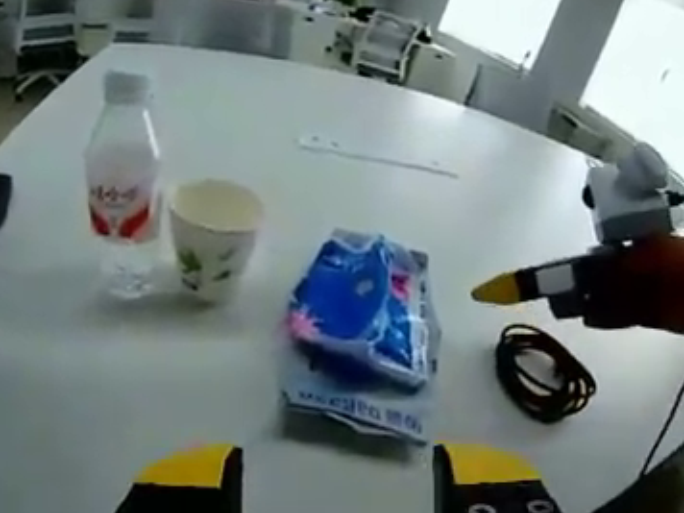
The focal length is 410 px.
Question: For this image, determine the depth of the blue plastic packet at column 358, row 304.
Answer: 0.323m

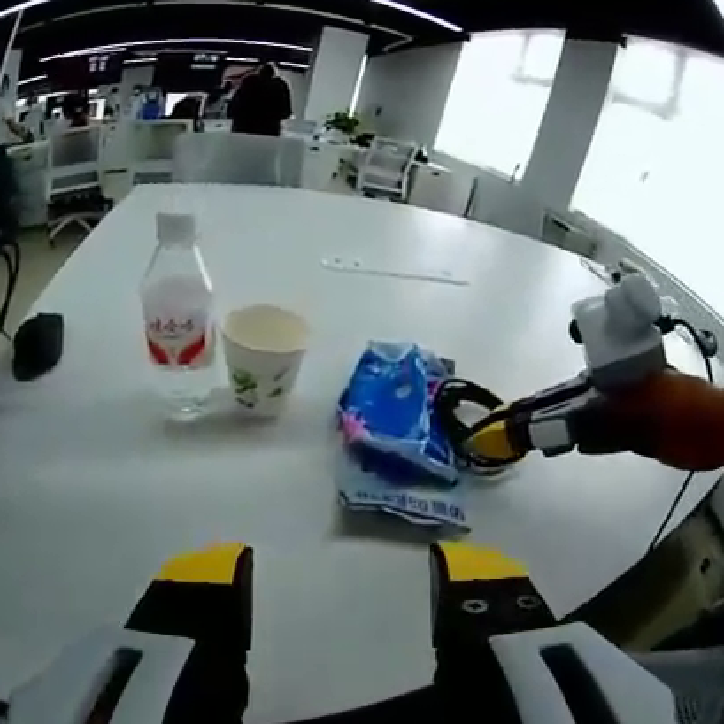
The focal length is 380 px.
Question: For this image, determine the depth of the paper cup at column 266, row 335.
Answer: 0.299m

